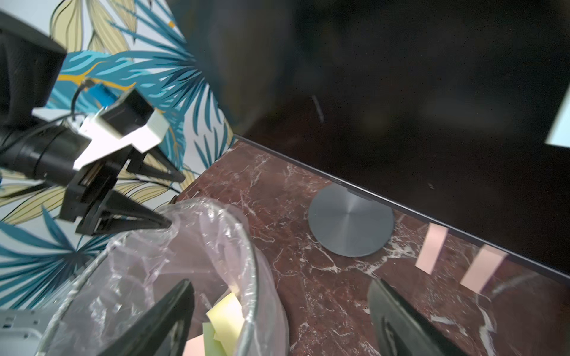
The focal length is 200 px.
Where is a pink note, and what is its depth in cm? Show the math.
Position in the image: (436, 234)
Opposite edges: (423, 271), (439, 225)
Size in the image = √((439 − 423)² + (271 − 225)²) = 49 px
Actual size ≈ 6.7 cm
Depth = focal length × actual size / size in the image = 200 × 6.7 / 49 = 27.3 cm
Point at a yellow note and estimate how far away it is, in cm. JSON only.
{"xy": [224, 315], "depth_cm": 34.5}
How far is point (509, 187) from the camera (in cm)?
18.9
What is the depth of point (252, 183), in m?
0.665
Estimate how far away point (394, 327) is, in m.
0.076
